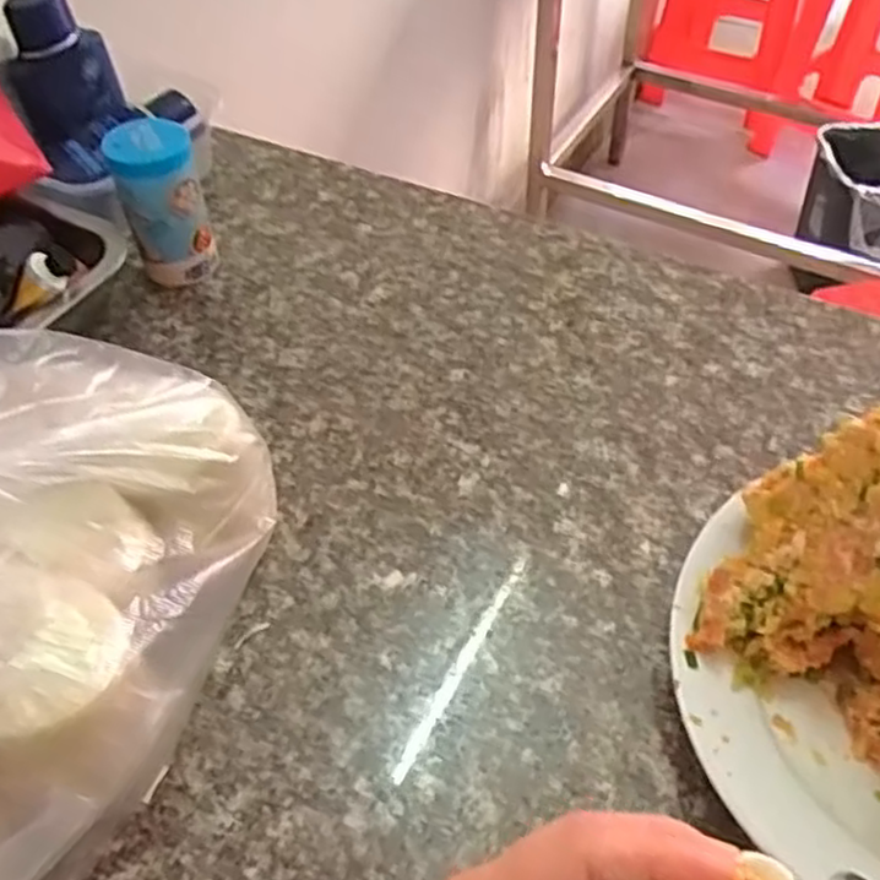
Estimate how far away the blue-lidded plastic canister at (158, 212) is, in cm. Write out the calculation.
Opposite edges: (135, 119), (194, 282)
Physical size ≈ 10.7 cm
Apparent size = √((194 - 135)² + (282 - 119)²) = 173 px
Focal length ≈ 880 px
Depth = focal length · physical size / apparent size = 880 · 10.7 / 173 = 54.4 cm
